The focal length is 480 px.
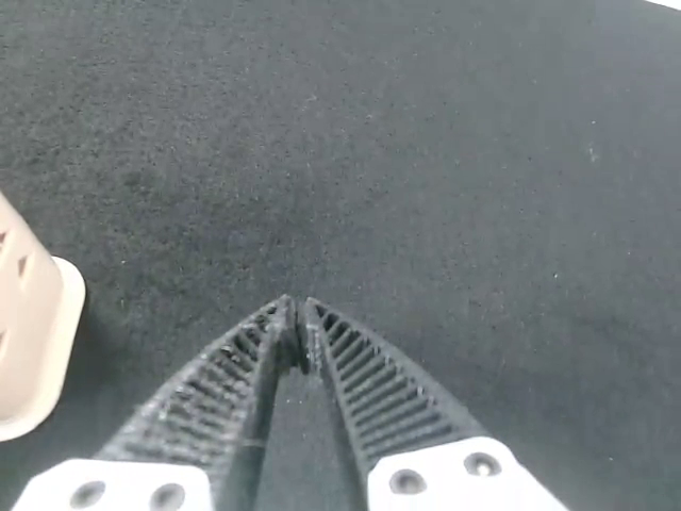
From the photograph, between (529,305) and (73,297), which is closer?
(73,297)

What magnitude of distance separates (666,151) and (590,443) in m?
0.178

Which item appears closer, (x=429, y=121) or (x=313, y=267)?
(x=313, y=267)

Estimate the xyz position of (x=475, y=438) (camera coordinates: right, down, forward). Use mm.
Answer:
(24, 32, 82)

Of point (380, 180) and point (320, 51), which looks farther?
point (320, 51)

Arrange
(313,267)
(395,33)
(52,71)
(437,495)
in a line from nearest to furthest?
(437,495) < (313,267) < (52,71) < (395,33)

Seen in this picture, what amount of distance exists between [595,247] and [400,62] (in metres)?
0.149

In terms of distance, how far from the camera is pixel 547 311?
0.224 metres

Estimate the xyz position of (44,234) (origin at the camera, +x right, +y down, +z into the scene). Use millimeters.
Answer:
(-128, -6, 214)

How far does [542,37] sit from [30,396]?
0.333 m

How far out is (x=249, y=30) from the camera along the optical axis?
284mm

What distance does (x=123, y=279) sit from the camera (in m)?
0.209

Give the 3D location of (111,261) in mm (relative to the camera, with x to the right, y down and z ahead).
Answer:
(-98, 5, 212)

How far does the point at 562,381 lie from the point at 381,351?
14.2 centimetres

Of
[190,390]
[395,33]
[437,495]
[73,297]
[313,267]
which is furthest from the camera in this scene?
[395,33]

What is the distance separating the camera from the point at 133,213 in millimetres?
223

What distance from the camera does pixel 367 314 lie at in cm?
21.4

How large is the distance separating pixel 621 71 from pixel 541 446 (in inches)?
9.42

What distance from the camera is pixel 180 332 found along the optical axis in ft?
0.661

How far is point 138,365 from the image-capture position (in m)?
0.194

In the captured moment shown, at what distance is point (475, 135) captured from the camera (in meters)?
0.267

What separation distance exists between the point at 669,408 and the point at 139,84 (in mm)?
298

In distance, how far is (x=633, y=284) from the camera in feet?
0.775
